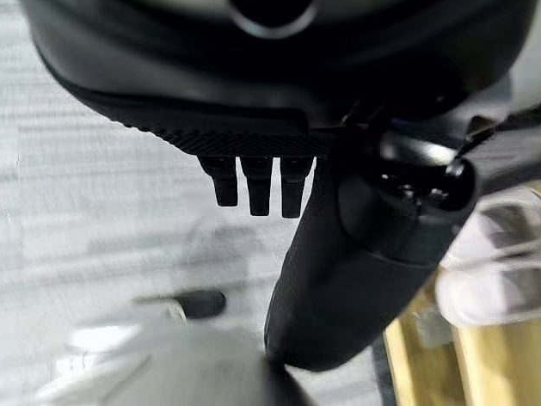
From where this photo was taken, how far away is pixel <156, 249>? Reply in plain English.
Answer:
Pixel <156, 249> sits 21 in from the camera.
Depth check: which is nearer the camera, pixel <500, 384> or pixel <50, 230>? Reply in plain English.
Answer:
Looking at pixel <500, 384> and pixel <50, 230>, the camera sits closer to pixel <500, 384>.
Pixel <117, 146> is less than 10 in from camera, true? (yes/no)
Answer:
no
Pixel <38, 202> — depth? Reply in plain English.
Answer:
The scene depth at pixel <38, 202> is 20 in.
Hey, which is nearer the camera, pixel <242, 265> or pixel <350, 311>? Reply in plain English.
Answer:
From the camera's viewpoint, the closer of pixel <242, 265> and pixel <350, 311> is pixel <350, 311>.
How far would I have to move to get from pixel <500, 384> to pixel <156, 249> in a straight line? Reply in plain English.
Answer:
The real-world distance between pixel <500, 384> and pixel <156, 249> is approximately 23 in.
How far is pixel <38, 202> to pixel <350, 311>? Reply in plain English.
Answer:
The actual distance between pixel <38, 202> and pixel <350, 311> is close to 26 in.
